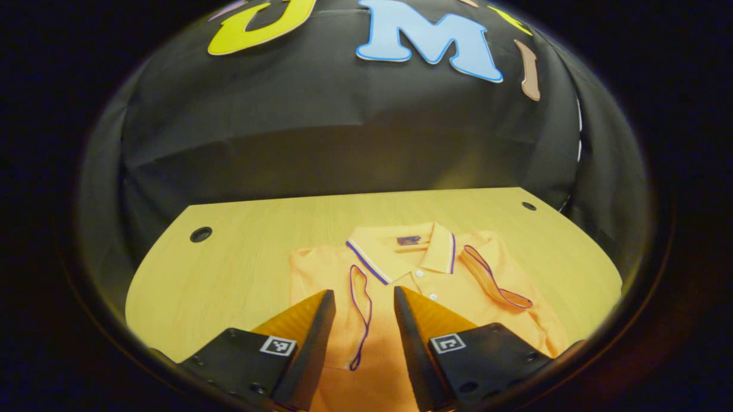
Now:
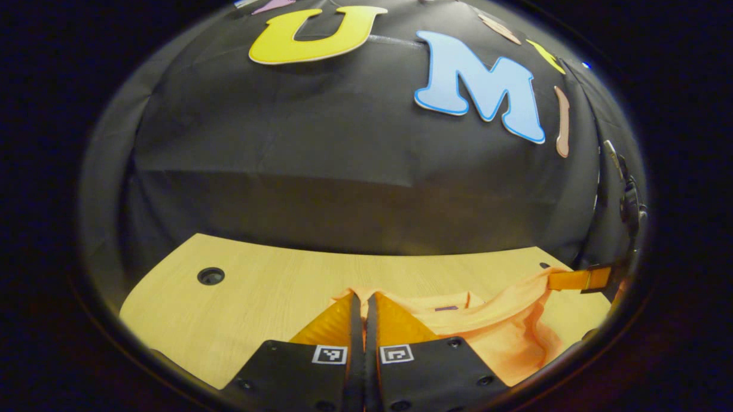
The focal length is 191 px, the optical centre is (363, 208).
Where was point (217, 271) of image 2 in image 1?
[206, 230]
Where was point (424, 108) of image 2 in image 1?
[367, 60]
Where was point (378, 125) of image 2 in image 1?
[324, 79]
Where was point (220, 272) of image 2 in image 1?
[209, 230]
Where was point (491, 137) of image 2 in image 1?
[439, 77]
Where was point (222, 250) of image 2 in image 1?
[210, 212]
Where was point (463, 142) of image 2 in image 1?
[410, 83]
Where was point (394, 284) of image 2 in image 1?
[360, 218]
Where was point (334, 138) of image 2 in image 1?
[288, 97]
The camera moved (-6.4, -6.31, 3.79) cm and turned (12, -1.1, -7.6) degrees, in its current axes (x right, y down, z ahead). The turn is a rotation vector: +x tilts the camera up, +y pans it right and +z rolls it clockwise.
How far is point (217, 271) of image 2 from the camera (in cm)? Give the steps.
In image 1: (206, 230)
Lens distortion: too large to triangulate
Depth ≈ 26.7 cm
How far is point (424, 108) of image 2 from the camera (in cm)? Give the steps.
In image 1: (367, 60)
Lens distortion: too large to triangulate
Depth ≈ 31.2 cm
